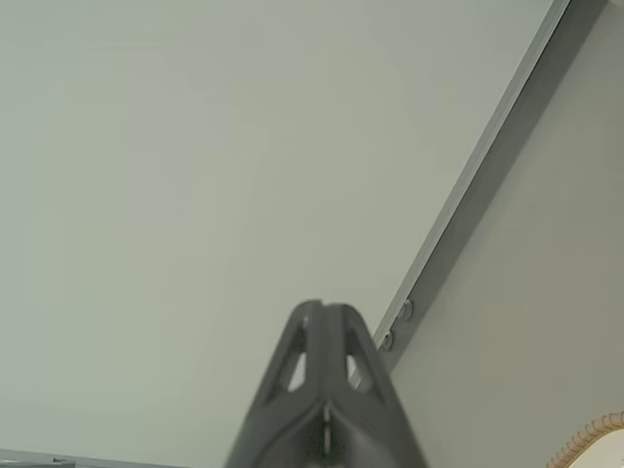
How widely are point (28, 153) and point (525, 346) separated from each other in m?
0.631

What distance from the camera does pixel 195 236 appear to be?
744mm

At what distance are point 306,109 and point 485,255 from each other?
32.9cm

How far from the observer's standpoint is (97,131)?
65.5 centimetres

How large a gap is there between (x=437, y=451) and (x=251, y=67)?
571 millimetres

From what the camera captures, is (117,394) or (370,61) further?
(117,394)

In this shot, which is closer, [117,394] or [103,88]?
[103,88]

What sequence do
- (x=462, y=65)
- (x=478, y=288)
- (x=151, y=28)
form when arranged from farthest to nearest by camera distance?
1. (x=478, y=288)
2. (x=462, y=65)
3. (x=151, y=28)

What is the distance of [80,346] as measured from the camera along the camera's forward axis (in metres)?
0.794

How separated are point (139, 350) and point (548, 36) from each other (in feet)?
2.243

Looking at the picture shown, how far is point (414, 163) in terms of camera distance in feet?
2.458

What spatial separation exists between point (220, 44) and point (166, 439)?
633 mm

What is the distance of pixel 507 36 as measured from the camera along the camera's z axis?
68.8cm

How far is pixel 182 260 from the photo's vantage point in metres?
0.758

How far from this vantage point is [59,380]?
32.20 inches

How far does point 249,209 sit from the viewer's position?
0.739 metres

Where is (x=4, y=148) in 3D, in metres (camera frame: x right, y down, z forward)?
(-0.348, -0.096, 0.642)

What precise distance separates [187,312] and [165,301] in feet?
0.120

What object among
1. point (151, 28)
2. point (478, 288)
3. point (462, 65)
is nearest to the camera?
point (151, 28)

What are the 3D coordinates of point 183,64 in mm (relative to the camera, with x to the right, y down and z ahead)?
(-142, -187, 638)

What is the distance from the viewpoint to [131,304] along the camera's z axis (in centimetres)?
77.6

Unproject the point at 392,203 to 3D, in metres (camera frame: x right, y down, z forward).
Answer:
(0.109, -0.040, 0.774)
